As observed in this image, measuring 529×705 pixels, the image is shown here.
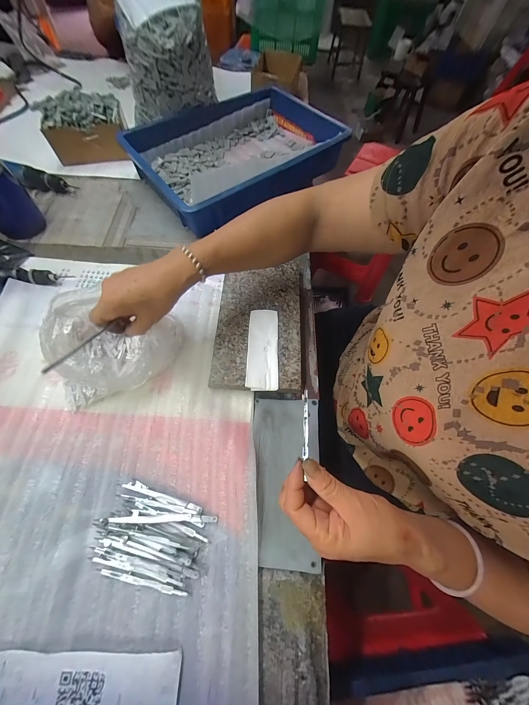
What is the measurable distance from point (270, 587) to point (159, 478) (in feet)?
0.60

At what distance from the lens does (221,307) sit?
41.1cm

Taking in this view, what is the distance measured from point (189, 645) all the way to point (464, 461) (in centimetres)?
33.3

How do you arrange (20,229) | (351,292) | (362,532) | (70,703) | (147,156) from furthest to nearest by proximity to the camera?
(351,292) → (147,156) → (20,229) → (70,703) → (362,532)

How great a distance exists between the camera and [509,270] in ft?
0.62

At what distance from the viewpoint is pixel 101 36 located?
89.7cm

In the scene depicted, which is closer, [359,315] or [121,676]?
[121,676]

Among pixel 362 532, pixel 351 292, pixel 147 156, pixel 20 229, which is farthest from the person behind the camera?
pixel 351 292

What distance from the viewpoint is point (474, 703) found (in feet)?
1.20

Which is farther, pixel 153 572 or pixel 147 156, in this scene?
pixel 147 156

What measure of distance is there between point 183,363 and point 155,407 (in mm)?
75

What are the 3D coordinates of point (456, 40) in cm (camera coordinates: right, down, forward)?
(127.6, -208.0, 165.9)

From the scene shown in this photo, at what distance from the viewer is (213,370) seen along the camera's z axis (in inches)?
14.37

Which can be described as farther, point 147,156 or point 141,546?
point 147,156

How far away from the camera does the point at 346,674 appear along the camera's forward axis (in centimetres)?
33.6

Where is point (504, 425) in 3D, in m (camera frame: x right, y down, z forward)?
(0.187, 0.057, 0.194)

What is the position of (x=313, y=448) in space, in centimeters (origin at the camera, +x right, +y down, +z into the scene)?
(6.6, 12.8, 33.3)

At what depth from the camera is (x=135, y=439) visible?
1.124 feet

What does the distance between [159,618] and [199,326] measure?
36.7 cm

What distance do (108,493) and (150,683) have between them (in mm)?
185

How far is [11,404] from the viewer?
359mm

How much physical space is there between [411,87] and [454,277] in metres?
2.29

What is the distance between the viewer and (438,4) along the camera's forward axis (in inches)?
58.99
